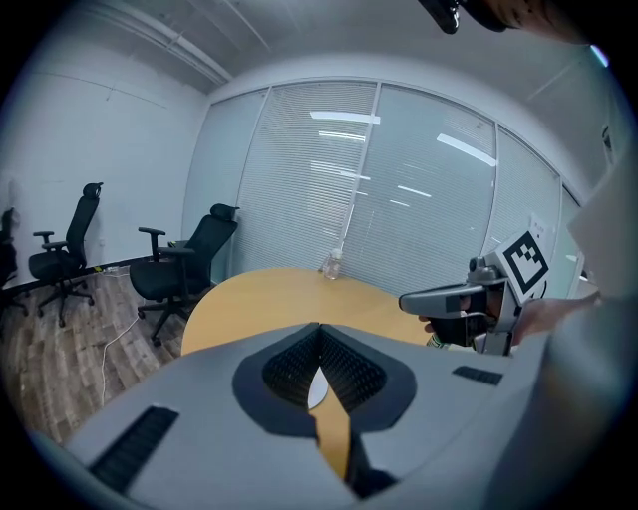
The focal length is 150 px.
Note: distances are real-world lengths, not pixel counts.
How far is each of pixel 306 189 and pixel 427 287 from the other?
1.190 meters

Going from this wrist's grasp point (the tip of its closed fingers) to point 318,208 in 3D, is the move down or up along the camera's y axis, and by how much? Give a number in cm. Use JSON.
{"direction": "up", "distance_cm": 40.0}

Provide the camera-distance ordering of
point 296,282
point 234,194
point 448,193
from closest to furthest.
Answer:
point 296,282
point 448,193
point 234,194

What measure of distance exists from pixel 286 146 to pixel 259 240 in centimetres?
87.4

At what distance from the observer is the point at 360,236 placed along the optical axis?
1.061 m

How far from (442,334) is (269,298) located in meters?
0.524

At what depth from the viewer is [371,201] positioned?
1008 mm

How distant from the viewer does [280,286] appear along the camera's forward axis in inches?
25.55

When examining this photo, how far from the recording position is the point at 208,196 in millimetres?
1459

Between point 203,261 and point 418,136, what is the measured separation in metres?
1.915

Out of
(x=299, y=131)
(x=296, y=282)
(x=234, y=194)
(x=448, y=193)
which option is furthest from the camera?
(x=234, y=194)

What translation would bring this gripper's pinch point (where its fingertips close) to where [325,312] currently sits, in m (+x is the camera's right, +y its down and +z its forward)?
(0.015, 0.169, 0.434)

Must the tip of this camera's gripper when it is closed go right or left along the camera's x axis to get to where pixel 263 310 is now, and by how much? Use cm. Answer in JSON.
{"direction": "left", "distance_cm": 19.1}

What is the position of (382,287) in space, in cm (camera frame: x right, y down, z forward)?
(46.9, 25.3, 105.7)

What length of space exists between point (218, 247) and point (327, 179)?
3.314 ft

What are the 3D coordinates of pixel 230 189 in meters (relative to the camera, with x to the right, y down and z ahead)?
(-0.911, -0.659, 1.352)

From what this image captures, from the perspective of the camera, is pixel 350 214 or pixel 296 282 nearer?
pixel 296 282

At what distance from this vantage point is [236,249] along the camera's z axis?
141.6cm

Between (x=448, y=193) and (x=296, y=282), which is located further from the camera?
(x=448, y=193)

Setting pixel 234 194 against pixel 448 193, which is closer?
pixel 448 193

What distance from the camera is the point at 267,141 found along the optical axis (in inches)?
46.29

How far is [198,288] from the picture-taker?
3.267ft

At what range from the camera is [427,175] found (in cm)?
87.1

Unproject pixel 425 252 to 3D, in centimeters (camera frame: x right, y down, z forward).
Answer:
(75.6, -0.7, 94.5)

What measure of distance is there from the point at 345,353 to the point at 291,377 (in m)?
0.035

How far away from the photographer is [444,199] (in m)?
0.859

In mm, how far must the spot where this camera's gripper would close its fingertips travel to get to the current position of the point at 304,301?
499
